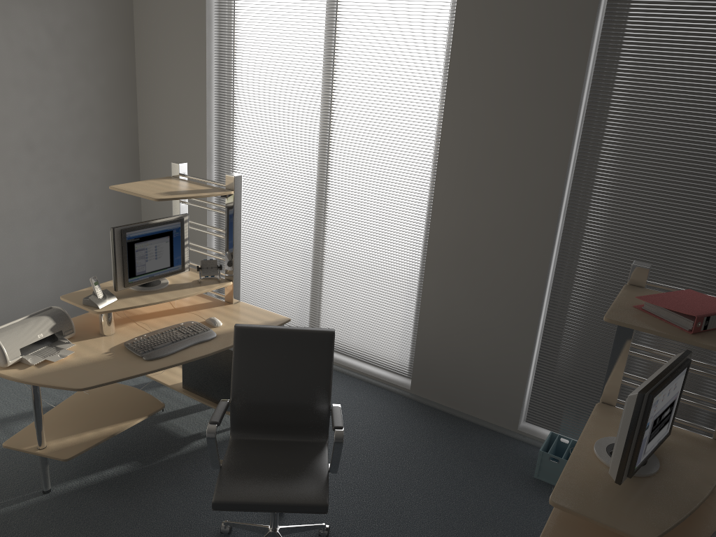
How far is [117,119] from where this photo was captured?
5115mm

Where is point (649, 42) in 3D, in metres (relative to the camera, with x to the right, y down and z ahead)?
(1.51, -1.18, 3.22)

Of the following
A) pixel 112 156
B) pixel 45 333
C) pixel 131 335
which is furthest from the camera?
pixel 112 156

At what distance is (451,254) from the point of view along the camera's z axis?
404 cm

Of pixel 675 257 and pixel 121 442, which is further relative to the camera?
pixel 121 442

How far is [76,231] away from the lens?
5036 mm

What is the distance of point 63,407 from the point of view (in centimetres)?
355

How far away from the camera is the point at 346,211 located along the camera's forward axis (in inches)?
176

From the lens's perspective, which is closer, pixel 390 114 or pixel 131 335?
pixel 131 335

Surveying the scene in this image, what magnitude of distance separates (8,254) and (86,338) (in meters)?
1.70

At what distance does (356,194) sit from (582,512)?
2.87 meters

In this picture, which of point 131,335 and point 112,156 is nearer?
point 131,335

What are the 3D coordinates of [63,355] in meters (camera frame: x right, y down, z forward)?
(-1.51, 0.45, 3.18)

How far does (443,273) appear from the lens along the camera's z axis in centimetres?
411

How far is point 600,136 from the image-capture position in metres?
3.46

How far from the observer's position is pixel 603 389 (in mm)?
2850

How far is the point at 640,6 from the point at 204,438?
3462 mm

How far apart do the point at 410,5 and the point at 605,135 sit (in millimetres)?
1497

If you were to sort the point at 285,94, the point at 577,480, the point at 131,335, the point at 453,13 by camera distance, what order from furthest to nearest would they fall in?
1. the point at 285,94
2. the point at 453,13
3. the point at 131,335
4. the point at 577,480

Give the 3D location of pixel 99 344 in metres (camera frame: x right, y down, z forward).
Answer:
(-1.39, 0.41, 3.35)

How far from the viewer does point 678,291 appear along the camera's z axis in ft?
8.24

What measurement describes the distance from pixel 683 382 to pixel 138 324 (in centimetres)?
282

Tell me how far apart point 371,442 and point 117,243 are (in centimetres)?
195
